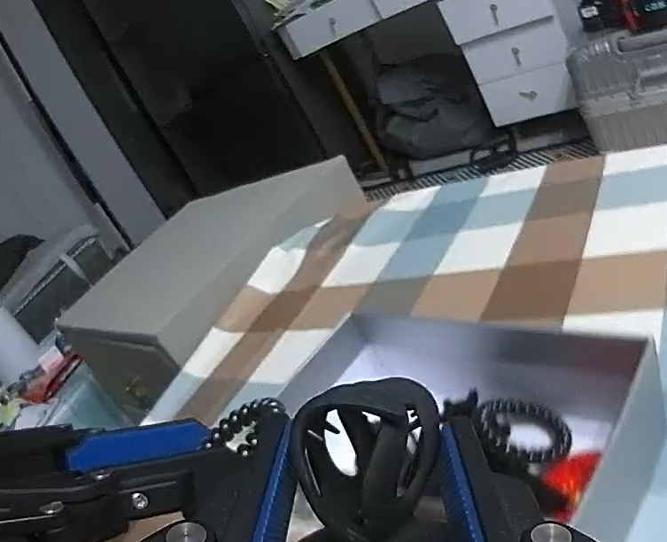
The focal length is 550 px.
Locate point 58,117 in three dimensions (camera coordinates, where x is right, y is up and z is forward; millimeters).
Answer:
(-1657, 925, 2898)

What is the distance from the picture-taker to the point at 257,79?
6.657ft

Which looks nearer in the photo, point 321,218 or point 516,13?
point 321,218

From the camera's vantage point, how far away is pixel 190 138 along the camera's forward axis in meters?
2.50

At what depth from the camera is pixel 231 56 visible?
6.600ft

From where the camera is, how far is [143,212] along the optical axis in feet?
10.09

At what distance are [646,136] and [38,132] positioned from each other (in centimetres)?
327.8

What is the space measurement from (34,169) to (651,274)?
3509 millimetres

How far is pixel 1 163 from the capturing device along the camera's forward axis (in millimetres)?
2910

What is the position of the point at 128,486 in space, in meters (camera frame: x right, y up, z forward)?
(-0.062, -0.063, 0.146)

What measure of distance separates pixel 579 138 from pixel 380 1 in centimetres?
77.2

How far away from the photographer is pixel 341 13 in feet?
5.60

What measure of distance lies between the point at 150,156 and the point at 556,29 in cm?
210.2

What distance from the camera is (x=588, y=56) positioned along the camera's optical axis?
1190mm

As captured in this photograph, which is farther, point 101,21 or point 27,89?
point 27,89

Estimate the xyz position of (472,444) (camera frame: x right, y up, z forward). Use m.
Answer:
(0.028, -0.035, 0.103)

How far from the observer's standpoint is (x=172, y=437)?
8.06 inches

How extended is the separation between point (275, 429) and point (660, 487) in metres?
0.18

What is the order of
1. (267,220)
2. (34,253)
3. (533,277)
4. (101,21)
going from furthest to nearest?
(101,21), (34,253), (267,220), (533,277)

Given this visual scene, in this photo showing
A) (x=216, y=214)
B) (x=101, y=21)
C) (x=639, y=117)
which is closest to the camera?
(x=216, y=214)

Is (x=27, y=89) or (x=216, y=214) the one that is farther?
(x=27, y=89)

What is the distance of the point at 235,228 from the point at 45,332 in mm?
1207

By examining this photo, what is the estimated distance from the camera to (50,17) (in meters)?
2.44
